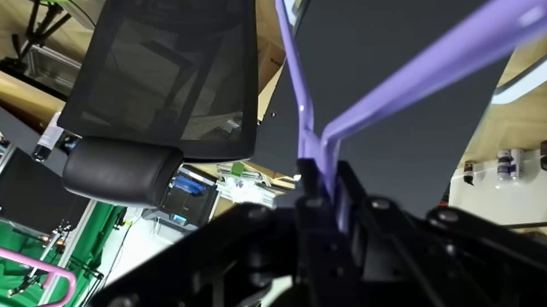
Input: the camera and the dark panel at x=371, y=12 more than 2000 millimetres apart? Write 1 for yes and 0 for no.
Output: 0
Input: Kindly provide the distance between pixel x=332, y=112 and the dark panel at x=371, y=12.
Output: Approximately 224 millimetres
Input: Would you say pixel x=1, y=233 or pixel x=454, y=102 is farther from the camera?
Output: Pixel x=1, y=233
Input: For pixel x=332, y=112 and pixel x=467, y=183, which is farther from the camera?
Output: Pixel x=467, y=183
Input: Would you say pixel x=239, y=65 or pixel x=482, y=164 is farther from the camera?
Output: Pixel x=482, y=164
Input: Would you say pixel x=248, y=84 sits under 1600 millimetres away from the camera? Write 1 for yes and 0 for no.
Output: 1
